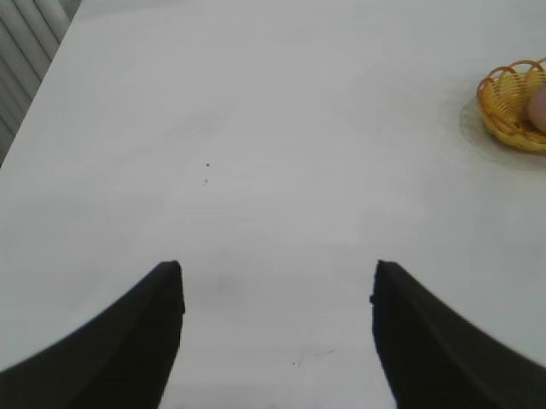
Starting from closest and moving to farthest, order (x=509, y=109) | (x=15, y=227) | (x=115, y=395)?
(x=115, y=395), (x=15, y=227), (x=509, y=109)

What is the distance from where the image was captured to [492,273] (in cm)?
36.0

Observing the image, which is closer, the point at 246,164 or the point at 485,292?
the point at 485,292

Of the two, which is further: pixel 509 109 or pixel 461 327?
pixel 509 109

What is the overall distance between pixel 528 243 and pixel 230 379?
0.269 m

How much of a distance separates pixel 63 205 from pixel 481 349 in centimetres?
39.6

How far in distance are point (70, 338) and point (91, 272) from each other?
30.5cm

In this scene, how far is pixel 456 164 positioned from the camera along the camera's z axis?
429 millimetres

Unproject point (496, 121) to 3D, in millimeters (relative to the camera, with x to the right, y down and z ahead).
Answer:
(204, -68, 417)

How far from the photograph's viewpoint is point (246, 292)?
1.153 ft

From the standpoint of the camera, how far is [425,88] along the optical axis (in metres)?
0.493

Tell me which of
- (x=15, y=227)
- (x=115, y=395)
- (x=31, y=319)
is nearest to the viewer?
(x=115, y=395)

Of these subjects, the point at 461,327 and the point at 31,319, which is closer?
the point at 461,327

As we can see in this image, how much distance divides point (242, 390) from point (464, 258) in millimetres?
207

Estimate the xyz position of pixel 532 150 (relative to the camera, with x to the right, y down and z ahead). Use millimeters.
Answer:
(239, -40, 417)

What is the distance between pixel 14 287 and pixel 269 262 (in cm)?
20.4

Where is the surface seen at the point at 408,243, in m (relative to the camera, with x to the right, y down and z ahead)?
(0.111, 0.043, 0.377)

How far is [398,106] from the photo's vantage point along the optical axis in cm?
47.5

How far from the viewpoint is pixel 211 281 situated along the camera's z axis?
357mm

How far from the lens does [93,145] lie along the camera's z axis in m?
0.443

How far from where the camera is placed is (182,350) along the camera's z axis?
32.6cm

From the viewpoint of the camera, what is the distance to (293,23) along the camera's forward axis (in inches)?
22.21
